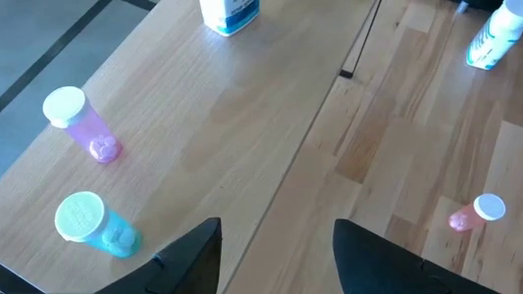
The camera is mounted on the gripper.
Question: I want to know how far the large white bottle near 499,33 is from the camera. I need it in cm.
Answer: Roughly 40.7cm.

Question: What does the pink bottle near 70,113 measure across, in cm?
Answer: Roughly 2.2cm.

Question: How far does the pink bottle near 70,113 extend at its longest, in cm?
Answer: Roughly 6.4cm.

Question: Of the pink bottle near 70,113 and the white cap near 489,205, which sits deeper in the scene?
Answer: The white cap.

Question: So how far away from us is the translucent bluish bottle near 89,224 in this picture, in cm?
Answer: Roughly 16.2cm.

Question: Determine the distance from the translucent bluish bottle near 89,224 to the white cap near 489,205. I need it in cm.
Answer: Roughly 35.1cm.

